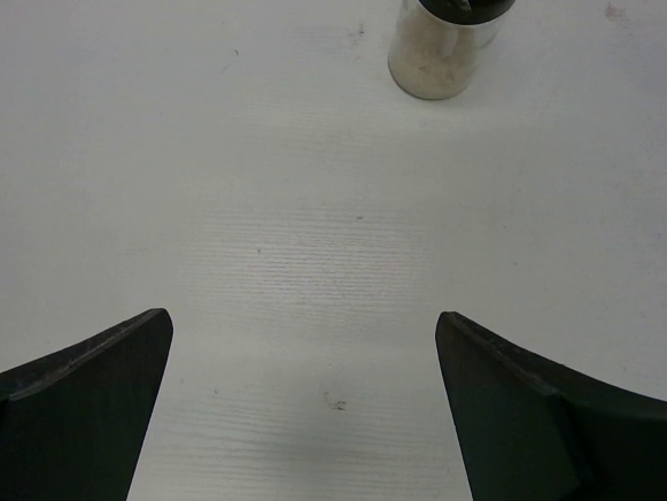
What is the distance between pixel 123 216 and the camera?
0.315m

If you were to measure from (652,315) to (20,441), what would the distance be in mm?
360

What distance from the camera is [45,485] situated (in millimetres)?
77

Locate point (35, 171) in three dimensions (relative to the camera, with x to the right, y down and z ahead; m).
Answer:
(-0.219, -0.058, 0.321)

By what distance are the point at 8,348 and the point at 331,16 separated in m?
0.335

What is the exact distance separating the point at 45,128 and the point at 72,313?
5.53 inches

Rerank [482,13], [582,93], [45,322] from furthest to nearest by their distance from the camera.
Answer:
[582,93] → [45,322] → [482,13]

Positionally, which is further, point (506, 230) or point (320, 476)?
point (506, 230)

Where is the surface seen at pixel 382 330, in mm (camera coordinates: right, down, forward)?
(33, 54, 304)

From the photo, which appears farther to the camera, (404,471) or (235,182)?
(235,182)

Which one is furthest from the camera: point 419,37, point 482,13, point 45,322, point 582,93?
point 582,93

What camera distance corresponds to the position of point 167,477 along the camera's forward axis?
285 millimetres

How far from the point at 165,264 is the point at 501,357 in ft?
0.853

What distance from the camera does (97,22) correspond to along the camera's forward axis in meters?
0.343

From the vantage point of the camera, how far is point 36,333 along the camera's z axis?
11.80 inches

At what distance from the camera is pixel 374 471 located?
0.288 m

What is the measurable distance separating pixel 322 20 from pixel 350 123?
0.086 m

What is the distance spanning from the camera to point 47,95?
1.087ft

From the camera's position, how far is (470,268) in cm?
31.2

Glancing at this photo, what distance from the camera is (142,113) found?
33.0cm

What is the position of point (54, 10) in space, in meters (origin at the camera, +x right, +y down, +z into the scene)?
(-0.216, -0.185, 0.344)

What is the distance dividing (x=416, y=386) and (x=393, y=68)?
0.224 metres
